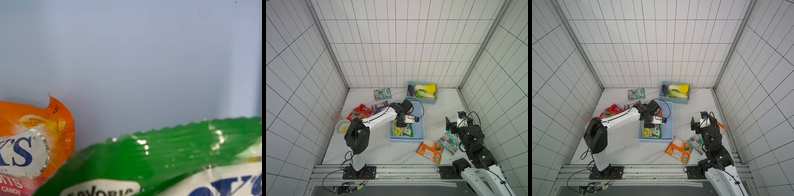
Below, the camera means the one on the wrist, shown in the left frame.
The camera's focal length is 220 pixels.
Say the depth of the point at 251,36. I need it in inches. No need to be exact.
roughly 6 inches
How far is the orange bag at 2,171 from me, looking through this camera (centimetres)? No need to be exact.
roughly 16 centimetres
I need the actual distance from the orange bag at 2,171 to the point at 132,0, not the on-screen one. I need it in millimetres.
roughly 146 millimetres
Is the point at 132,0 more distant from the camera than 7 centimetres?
yes
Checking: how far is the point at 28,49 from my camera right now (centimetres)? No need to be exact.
roughly 17 centimetres
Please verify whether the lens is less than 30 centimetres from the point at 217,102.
yes
